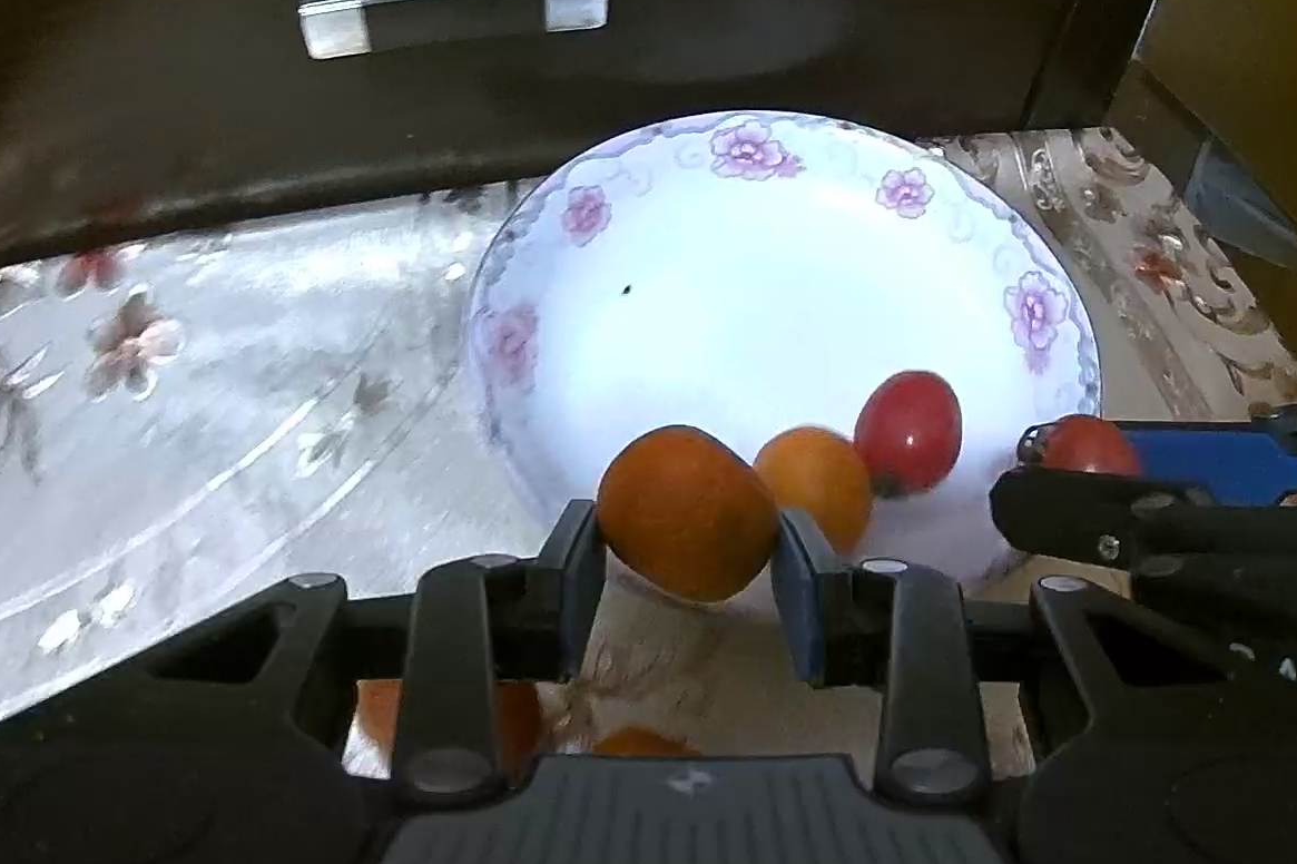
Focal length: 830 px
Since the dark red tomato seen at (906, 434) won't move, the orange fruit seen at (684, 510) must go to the right in the image to meet it.
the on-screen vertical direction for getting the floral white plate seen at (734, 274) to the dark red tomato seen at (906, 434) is down
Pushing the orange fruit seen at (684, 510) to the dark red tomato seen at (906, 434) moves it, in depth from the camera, farther
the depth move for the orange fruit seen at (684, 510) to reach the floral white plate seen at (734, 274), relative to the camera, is farther
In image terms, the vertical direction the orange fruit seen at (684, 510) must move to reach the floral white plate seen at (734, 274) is up.
